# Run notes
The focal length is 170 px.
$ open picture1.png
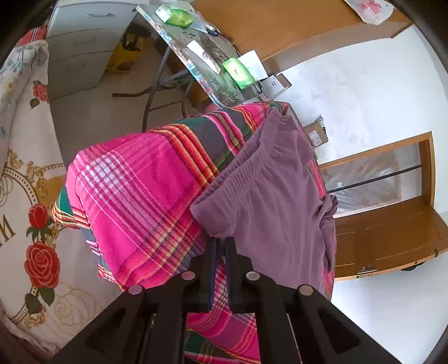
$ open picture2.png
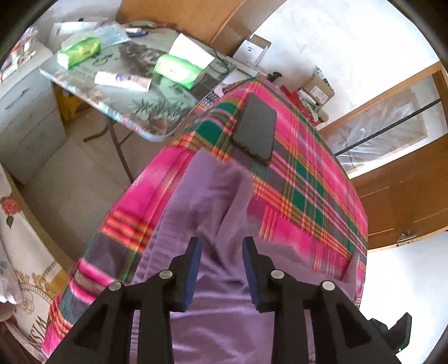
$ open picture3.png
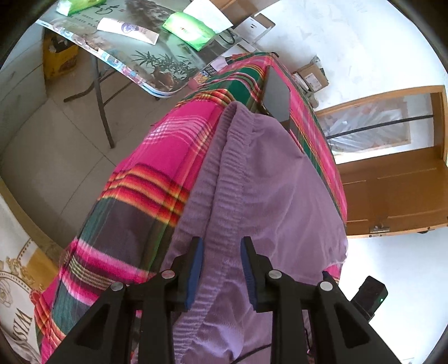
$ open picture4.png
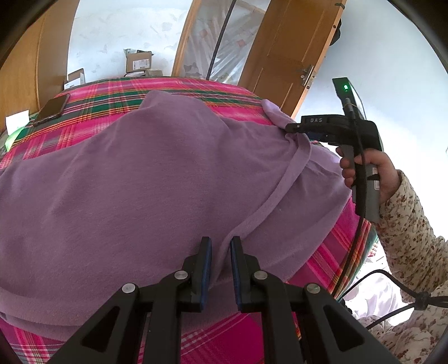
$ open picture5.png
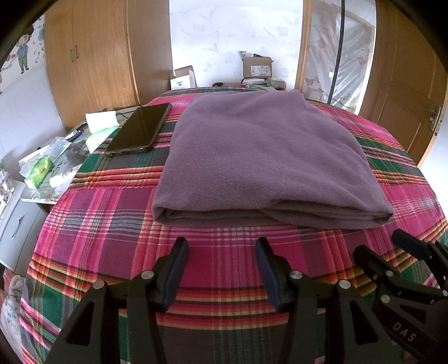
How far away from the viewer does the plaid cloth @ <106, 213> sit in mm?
152
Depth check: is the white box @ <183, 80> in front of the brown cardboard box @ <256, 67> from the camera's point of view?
nope
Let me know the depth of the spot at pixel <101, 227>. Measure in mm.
141
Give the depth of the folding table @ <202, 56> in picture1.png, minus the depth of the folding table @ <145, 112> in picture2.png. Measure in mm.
85
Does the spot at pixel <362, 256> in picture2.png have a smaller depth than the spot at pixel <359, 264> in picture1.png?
yep
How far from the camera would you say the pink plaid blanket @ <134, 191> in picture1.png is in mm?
102
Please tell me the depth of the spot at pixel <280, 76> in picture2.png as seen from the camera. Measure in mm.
1038
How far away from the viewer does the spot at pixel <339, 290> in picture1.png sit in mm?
1201
